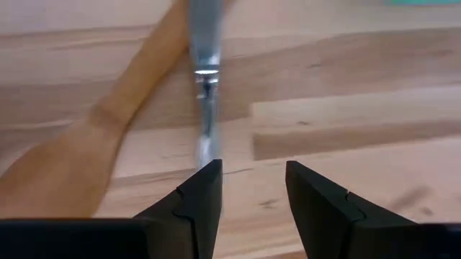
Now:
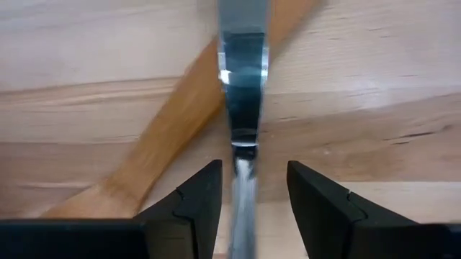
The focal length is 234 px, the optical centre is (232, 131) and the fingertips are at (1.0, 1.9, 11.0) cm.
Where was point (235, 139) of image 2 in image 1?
[201, 70]
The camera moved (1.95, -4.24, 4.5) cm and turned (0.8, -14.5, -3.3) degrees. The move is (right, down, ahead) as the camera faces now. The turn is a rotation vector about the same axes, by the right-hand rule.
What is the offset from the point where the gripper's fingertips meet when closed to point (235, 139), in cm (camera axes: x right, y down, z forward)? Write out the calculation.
Same point in image 1: (201, 70)
Lens distortion: small
Corrected for the turn = (201, 70) rotated by (-0.8, 14.5, 3.3) degrees = (264, 73)
Shift in y = 73 - 139 = -66 px
Pixels from centre = 73 - 131 = -58 px
Depth = (focal length * move down - pixels from centre * move ahead) / shift = (234 * (-4.24) - (-58) * 4.5) / (-66) = (-992.16 - (-261)) / (-66) = -731.16 / (-66) = 11.1 cm
Right of the camera = (x - centre x) * depth / focal length = (235 - 232) * 11.1 / 234 = 0.1 cm
Down from the camera = (y - centre y) * depth / focal length = (139 - 131) * 11.1 / 234 = 0.4 cm
Offset = (right, down, depth) - fingertips = (0.1, 0.4, 11.1) - (1.0, 1.9, 11.0) = (-0.9, -1.5, 0.1) cm
Would the fingertips close on that exact spot? maybe
